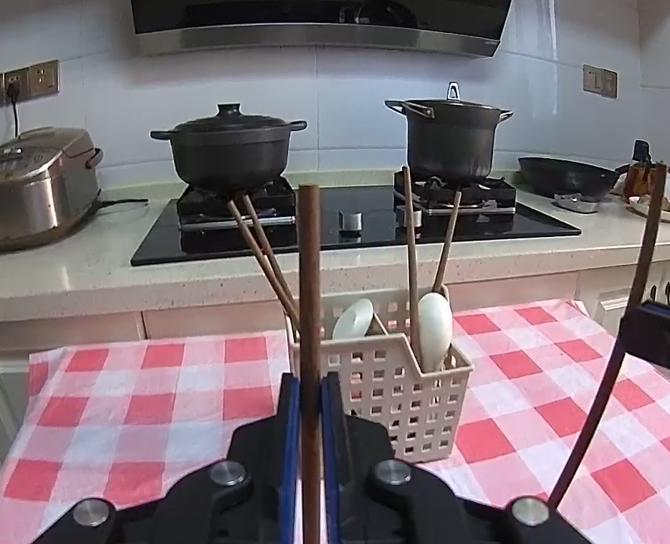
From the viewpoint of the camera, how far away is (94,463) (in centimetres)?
36.0

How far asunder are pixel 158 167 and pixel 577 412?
104.6 centimetres

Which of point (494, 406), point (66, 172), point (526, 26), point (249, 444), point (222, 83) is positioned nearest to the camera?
point (249, 444)

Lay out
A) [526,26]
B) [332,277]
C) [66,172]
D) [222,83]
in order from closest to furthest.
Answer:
[332,277] < [66,172] < [222,83] < [526,26]

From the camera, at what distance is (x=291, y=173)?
112.8cm

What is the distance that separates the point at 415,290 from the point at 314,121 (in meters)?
0.84

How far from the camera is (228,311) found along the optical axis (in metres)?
0.59

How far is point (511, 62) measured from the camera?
114.4cm

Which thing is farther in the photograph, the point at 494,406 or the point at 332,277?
the point at 332,277

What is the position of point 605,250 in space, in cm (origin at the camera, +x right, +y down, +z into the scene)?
(48.9, -4.1, 69.0)

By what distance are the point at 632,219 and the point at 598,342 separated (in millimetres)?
513

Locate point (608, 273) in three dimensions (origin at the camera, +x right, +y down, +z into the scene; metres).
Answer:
(0.530, 0.000, 0.739)

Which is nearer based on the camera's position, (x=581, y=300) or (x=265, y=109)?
(x=581, y=300)

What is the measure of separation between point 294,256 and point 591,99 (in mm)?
1242

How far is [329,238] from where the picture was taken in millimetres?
705

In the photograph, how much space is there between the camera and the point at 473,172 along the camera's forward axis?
848mm

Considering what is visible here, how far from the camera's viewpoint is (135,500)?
0.32 metres

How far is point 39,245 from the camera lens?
71.1cm

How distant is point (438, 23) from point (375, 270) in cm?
72.7

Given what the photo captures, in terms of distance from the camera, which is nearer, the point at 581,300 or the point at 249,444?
the point at 249,444

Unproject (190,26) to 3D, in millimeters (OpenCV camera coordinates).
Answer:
(-313, -552, 841)

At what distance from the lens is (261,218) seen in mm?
776

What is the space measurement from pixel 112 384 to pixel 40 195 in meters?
0.43
